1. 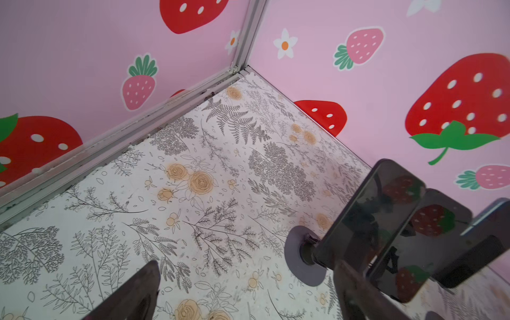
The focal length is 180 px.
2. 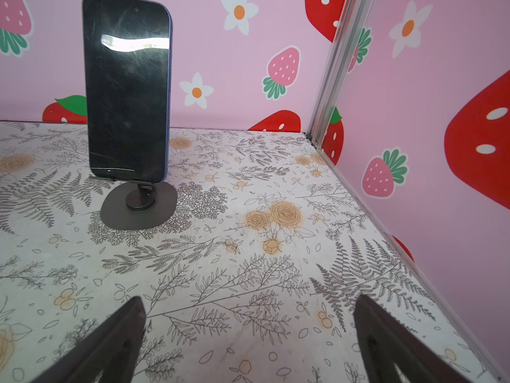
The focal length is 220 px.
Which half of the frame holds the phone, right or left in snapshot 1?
right

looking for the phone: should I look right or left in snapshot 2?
left

